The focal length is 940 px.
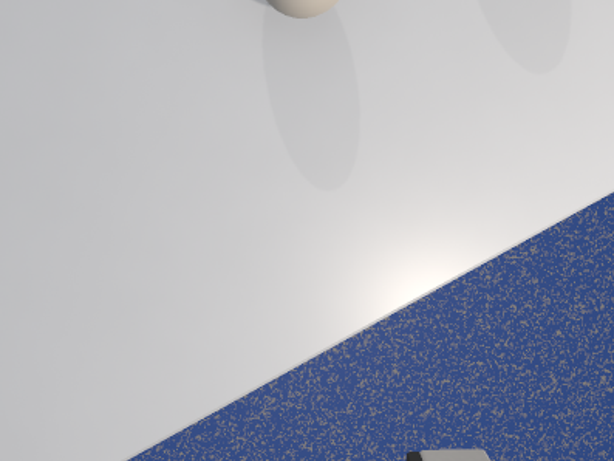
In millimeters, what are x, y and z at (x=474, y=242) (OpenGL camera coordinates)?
(78, -5, -453)

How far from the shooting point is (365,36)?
431mm

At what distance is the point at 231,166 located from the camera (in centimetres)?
42.2

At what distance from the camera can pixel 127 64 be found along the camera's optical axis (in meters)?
0.406

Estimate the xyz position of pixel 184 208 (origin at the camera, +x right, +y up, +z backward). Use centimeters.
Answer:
(-5.5, 1.0, -41.8)

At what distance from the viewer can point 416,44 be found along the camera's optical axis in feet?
1.434

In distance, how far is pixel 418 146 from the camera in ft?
1.450

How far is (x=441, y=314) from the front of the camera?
1.156 metres

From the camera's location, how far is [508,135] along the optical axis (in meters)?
0.452

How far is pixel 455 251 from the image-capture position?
45.1cm

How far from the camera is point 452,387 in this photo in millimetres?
1169
